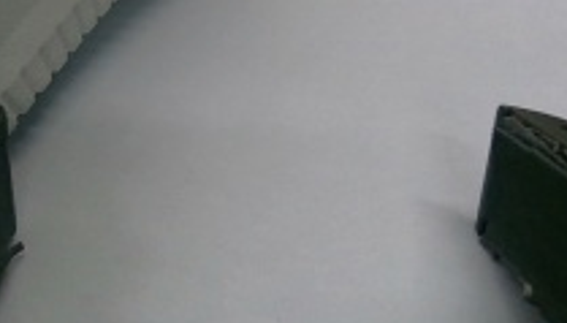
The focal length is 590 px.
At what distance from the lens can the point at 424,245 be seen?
108mm

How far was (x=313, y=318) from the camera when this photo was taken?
9.7 cm

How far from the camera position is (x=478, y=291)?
0.103 meters

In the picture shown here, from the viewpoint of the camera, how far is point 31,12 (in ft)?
0.303

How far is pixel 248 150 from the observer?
0.116 metres

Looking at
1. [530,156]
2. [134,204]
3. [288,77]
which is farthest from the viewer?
[288,77]

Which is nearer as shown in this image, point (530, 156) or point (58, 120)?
point (530, 156)

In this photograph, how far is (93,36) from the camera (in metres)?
0.131

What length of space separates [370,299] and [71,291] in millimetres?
48

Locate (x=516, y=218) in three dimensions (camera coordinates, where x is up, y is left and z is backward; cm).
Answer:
(-0.8, -3.2, -8.9)

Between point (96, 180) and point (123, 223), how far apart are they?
0.036ft

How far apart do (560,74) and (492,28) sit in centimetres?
1.9

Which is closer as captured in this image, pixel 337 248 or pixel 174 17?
pixel 337 248

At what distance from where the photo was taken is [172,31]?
5.34 inches

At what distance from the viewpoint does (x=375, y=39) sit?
14.2 cm

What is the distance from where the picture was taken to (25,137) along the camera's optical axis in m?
0.111

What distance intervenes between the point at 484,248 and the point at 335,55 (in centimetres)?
5.3

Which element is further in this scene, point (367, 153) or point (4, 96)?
point (367, 153)

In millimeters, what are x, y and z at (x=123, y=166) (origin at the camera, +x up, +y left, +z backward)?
(-1, 30, -110)

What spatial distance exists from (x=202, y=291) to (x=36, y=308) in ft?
0.086

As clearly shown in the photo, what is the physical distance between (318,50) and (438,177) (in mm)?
40

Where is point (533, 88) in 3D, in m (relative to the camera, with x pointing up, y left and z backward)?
(0.016, -0.054, -0.137)

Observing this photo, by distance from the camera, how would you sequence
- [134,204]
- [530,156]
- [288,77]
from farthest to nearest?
[288,77] > [134,204] > [530,156]
